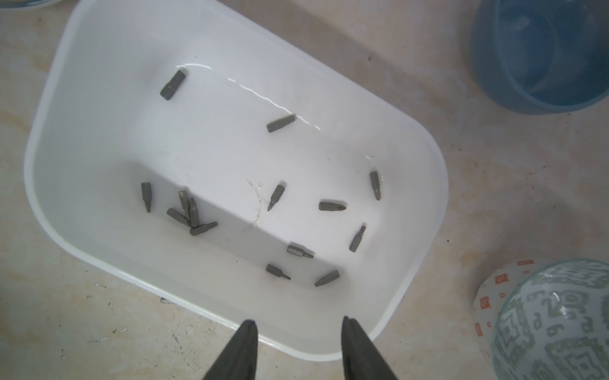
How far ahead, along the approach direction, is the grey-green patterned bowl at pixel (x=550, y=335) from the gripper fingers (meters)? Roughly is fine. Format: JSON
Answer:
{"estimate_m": 0.07}
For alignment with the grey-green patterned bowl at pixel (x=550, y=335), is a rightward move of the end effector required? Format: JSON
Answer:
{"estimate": true}
